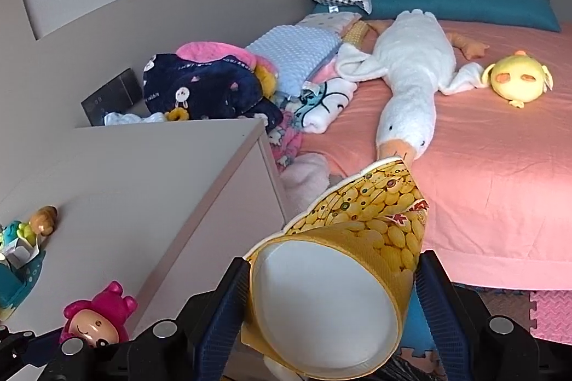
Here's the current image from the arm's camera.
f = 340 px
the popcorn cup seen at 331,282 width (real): 2.1 inches
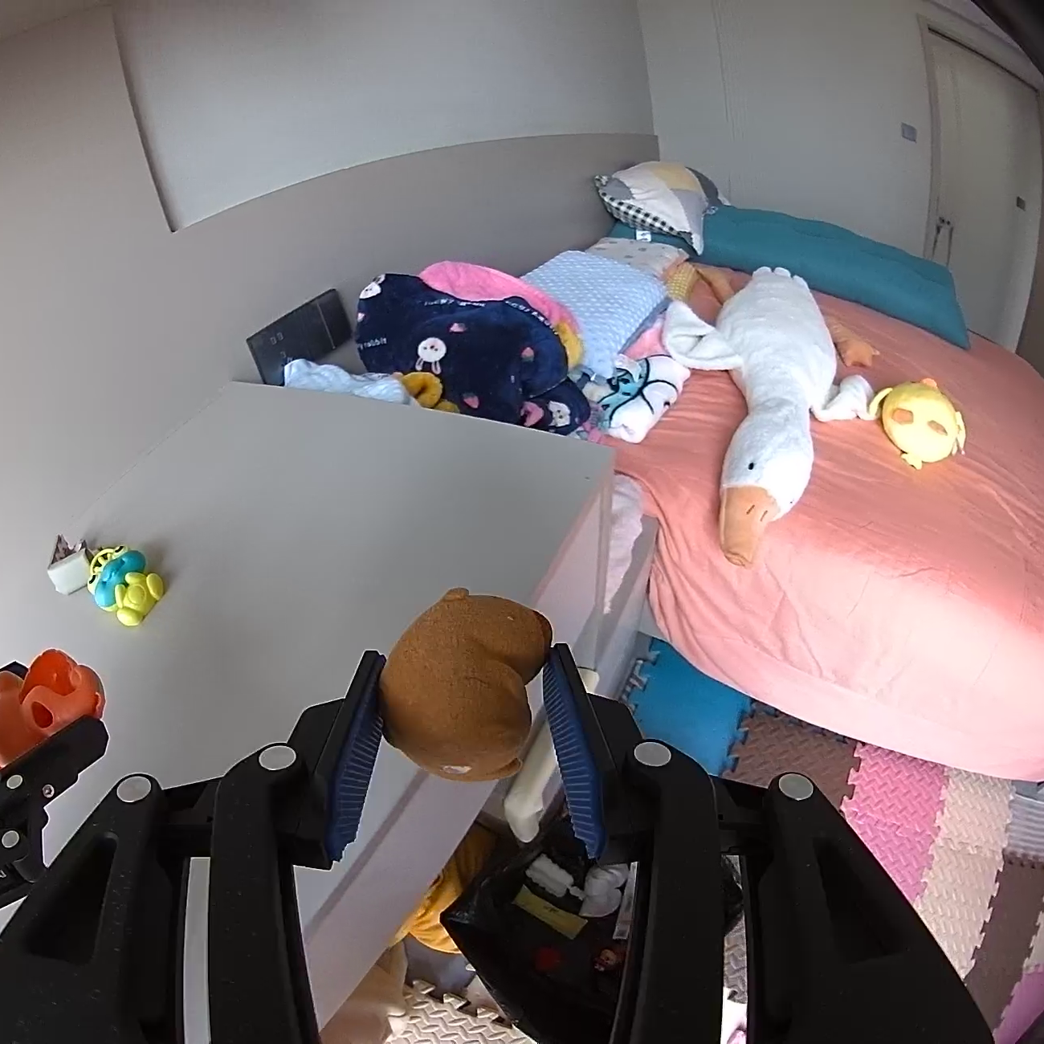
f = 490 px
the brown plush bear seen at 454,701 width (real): 1.3 inches
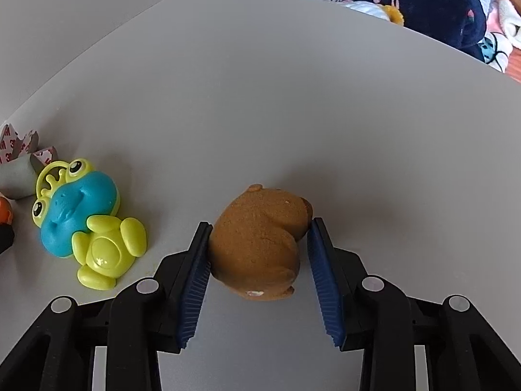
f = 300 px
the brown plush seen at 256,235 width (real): 1.3 inches
